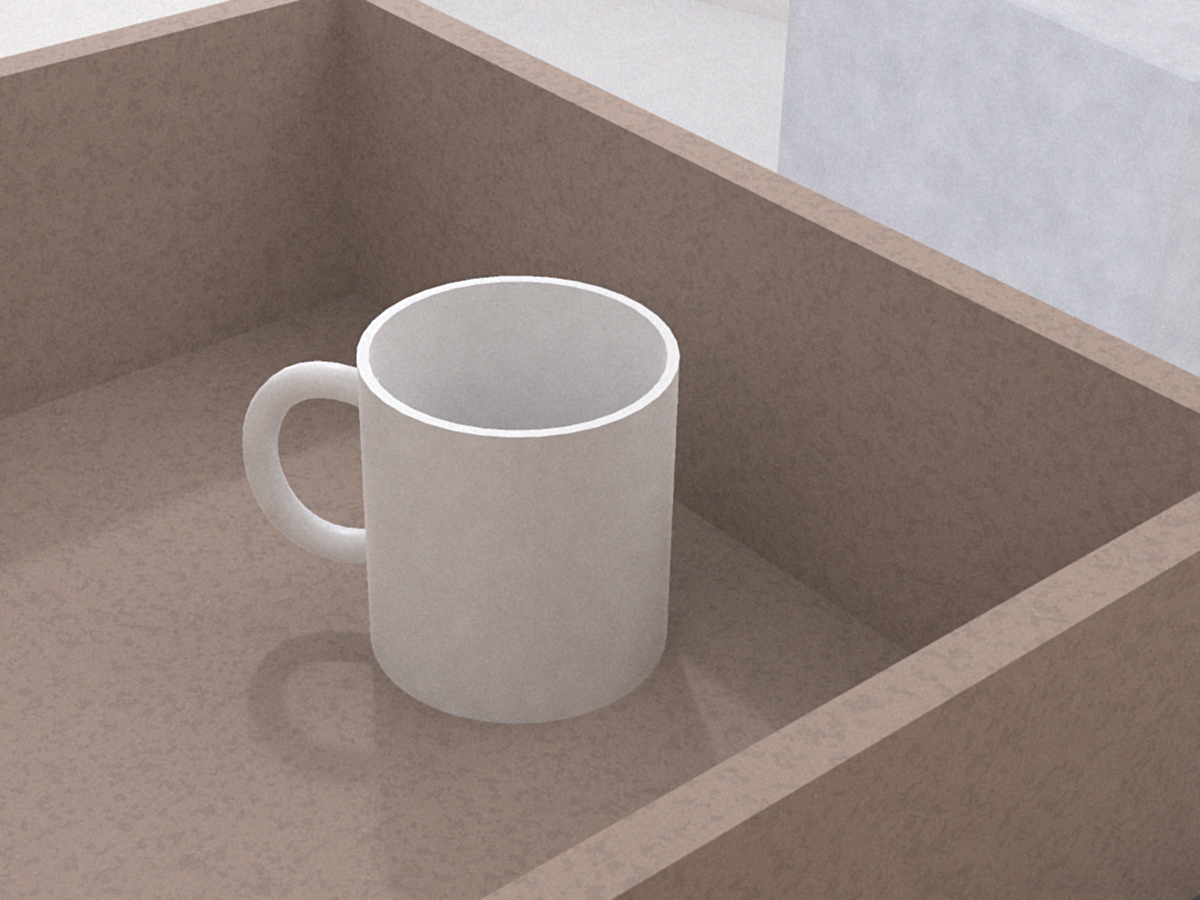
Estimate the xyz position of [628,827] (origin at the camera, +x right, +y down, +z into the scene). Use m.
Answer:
(0.005, 0.066, 0.370)

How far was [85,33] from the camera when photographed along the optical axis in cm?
191.9

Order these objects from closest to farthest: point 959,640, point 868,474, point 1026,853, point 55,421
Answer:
1. point 959,640
2. point 1026,853
3. point 868,474
4. point 55,421

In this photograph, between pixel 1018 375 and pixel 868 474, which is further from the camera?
pixel 868 474

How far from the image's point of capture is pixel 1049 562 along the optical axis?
0.547 meters

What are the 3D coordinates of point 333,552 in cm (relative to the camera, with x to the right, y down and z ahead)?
(-7.6, 2.9, 60.2)

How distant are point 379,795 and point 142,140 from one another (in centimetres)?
25.5

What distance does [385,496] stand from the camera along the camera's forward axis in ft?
1.821

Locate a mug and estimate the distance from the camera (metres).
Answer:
(501,518), 0.538 metres

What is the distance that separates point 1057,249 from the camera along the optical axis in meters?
2.104

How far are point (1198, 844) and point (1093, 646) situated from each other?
10.9 cm

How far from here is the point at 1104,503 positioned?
20.68 inches

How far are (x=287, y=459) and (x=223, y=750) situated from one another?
0.471 ft

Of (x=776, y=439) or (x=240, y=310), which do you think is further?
(x=240, y=310)

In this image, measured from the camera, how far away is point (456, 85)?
68.4 cm

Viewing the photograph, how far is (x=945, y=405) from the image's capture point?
558mm

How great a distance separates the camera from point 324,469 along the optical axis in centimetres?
67.9

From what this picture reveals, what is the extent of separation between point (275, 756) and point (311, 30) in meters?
0.272
